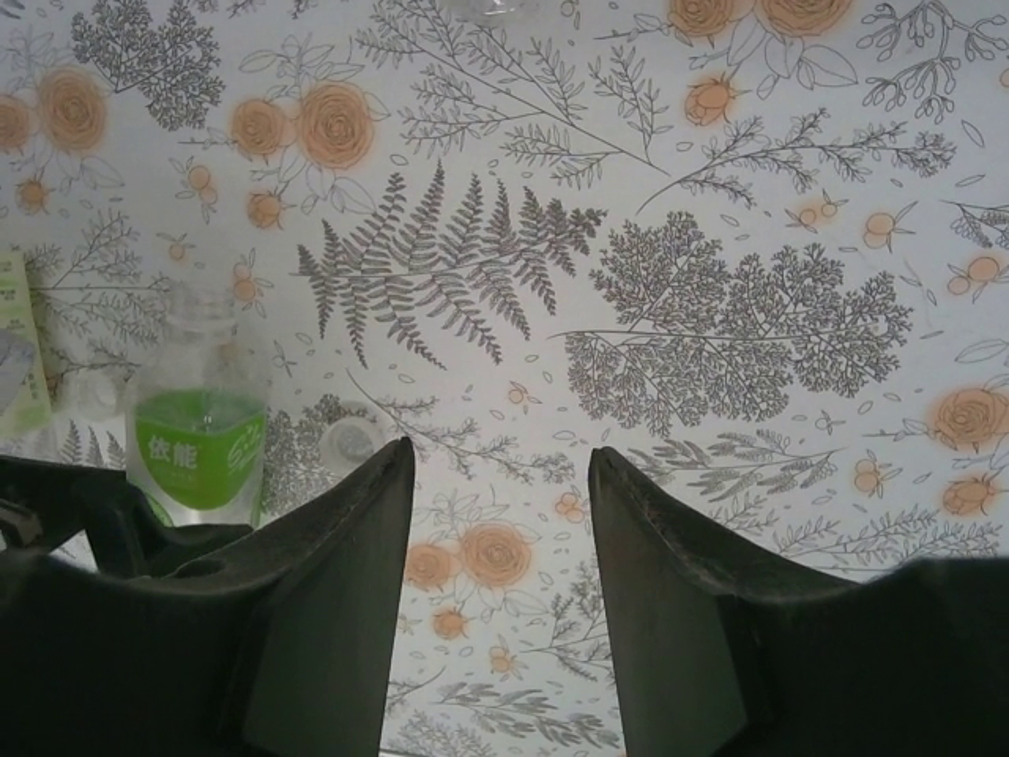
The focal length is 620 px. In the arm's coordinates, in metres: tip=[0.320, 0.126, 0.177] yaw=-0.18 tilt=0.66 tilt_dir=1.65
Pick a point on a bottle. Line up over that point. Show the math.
Bottle: pixel (197, 434)
Where the gripper would land: (571, 340)
Error right in the picture ~ -0.171 m
Error up in the picture ~ -0.042 m
Picture right, in the arm's axes = (cos(yaw), sin(yaw)) = (cos(-0.18), sin(-0.18)) = (0.984, -0.179)
Picture up, in the arm's axes = (-sin(yaw), cos(yaw)) = (0.179, 0.984)
Move = error right * picture right + error up * picture up = -0.171 * (0.984, -0.179) + (-0.042) * (0.179, 0.984) = (-0.176, -0.011) m
New position = tip + move = (0.320, 0.126) + (-0.176, -0.011) = (0.144, 0.115) m
Distance to move = sqrt((-0.176)**2 + (-0.011)**2) = 0.176 m
Lined up before the move (within 0.02 m)? 0.176 >= 0.02, so no
